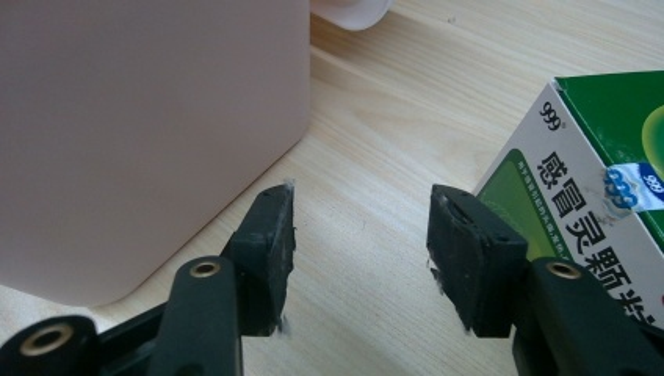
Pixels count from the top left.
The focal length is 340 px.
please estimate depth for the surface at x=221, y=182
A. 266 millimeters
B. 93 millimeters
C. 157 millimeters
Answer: C.
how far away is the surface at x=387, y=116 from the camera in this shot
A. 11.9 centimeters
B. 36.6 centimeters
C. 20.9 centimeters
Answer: C.
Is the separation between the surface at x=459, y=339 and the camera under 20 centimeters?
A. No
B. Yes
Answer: B.
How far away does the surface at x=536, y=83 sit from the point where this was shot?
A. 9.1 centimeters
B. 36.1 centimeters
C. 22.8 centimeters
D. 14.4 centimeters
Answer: C.
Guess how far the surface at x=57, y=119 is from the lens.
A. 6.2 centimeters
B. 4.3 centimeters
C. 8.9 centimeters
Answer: C.
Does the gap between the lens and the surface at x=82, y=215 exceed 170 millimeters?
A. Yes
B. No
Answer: B.
